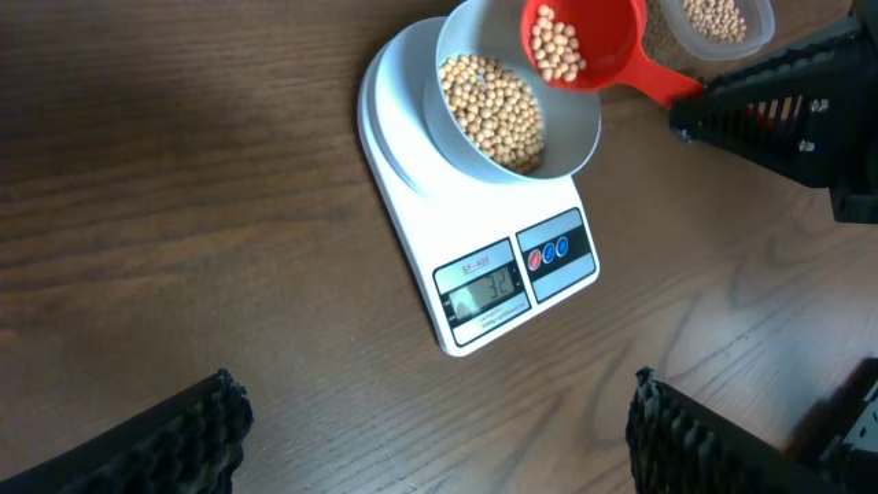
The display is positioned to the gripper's right.
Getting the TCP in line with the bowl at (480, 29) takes 3 cm to the right and 7 cm up.
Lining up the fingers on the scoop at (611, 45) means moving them 9 cm to the right and 6 cm up.
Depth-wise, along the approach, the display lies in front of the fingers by 20 cm.
